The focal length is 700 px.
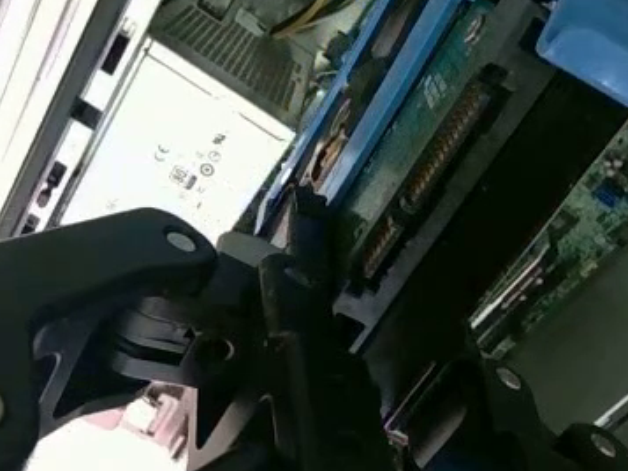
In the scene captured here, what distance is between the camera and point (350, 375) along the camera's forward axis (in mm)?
93

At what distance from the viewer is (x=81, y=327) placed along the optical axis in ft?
0.31

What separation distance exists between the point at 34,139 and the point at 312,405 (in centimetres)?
28.4

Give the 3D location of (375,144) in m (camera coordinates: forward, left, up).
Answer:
(0.149, -0.013, 0.019)

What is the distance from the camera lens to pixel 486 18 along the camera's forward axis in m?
0.12

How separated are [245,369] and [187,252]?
0.02 m

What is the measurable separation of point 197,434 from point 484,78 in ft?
0.23

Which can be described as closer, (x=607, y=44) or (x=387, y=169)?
(x=607, y=44)

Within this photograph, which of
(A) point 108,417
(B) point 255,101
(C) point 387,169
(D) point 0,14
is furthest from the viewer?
(A) point 108,417

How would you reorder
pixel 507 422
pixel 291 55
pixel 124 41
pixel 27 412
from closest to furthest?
pixel 27 412 → pixel 507 422 → pixel 124 41 → pixel 291 55

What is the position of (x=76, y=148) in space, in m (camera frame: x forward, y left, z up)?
(0.334, 0.112, 0.040)

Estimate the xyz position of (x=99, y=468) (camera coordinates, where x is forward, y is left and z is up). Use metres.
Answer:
(0.667, 0.211, -0.229)

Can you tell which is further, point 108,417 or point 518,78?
point 108,417

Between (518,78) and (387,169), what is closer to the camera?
(518,78)

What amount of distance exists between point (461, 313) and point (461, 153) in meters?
0.03

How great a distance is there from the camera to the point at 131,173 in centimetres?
34.8

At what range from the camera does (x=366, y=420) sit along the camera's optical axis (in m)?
0.09

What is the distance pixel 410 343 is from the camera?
128 millimetres

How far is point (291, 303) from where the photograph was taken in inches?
4.29

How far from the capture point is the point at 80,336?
0.09m

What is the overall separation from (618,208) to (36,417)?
48.6cm

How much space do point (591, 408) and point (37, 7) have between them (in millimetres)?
435

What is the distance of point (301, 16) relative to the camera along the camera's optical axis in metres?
0.43
